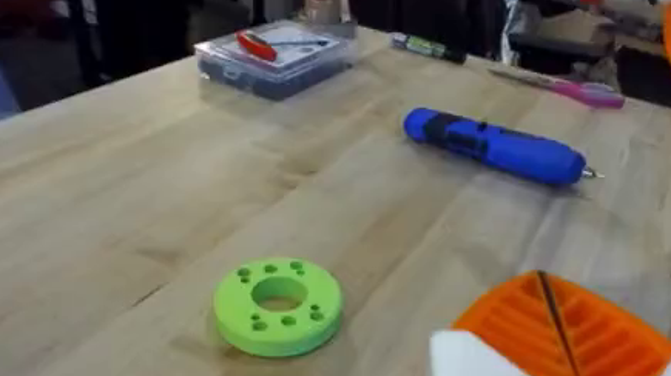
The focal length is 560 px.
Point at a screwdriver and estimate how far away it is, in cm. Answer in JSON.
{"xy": [495, 145], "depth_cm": 60.8}
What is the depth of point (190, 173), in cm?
54.4
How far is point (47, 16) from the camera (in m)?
3.273
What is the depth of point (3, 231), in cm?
44.0
